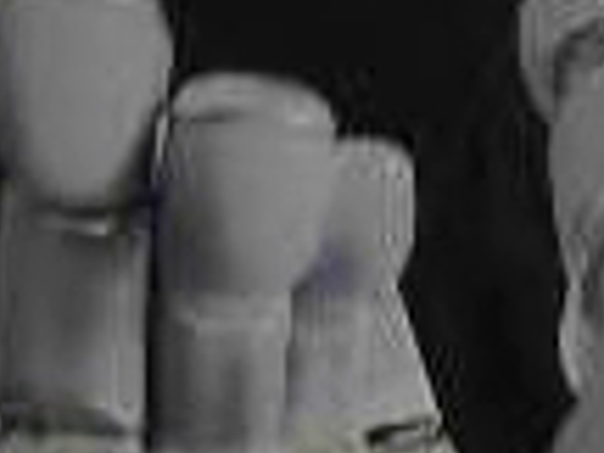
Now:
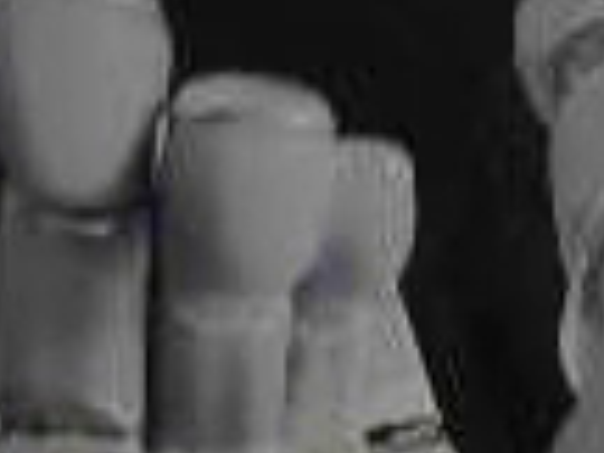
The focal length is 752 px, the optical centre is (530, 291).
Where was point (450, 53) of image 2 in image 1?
[449, 32]
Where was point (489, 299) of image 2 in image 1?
[487, 281]
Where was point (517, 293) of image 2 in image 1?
[515, 276]
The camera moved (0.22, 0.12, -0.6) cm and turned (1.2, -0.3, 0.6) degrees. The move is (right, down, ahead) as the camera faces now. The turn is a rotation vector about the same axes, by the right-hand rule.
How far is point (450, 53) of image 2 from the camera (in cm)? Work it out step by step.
Same point in image 1: (449, 32)
Lens distortion: too large to triangulate
Depth ≈ 67.6 cm
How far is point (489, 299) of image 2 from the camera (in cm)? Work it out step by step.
Same point in image 1: (487, 281)
Lens distortion: small
Without the rotation = (487, 281) rotated by (-1.2, 0.3, -0.6) degrees = (491, 297)
Shift in x = 491 - 489 = 2 px, too small to triangulate
Depth ≈ 65.5 cm
